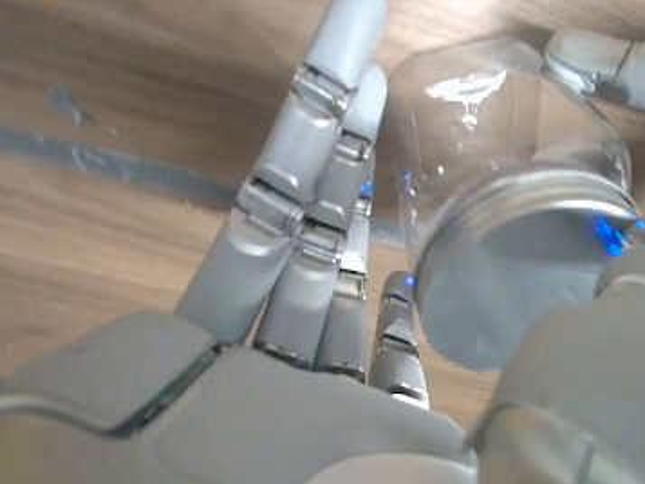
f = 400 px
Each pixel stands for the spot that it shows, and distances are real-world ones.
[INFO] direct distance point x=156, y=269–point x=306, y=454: 10.1 inches
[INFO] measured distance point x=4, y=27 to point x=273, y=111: 5.2 inches
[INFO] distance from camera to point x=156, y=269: 11.4 inches
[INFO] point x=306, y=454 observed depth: 2.3 inches
